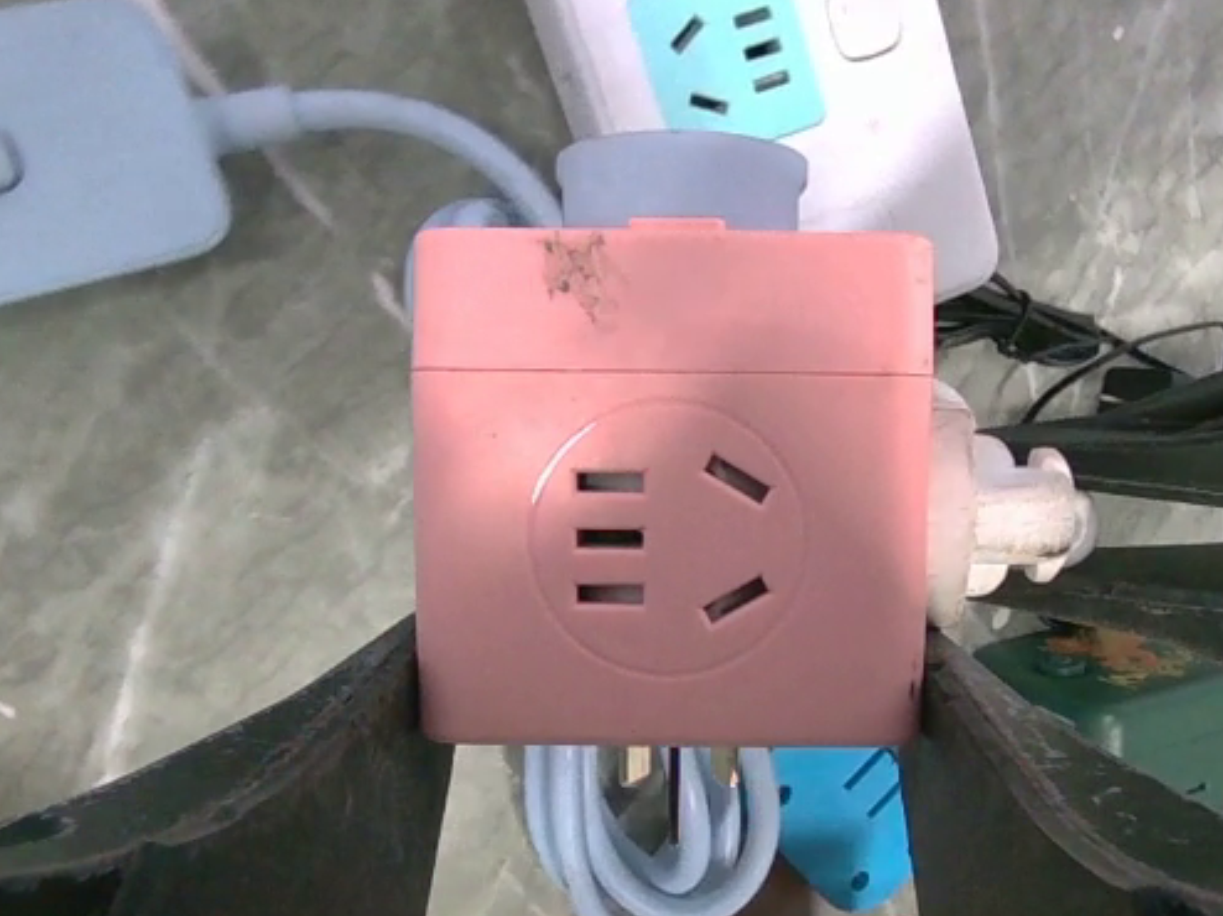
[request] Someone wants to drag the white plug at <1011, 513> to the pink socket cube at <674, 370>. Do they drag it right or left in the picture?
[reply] left
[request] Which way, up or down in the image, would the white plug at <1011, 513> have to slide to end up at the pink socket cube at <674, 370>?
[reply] up
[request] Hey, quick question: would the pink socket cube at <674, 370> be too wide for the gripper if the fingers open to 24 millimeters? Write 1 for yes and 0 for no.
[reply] 1
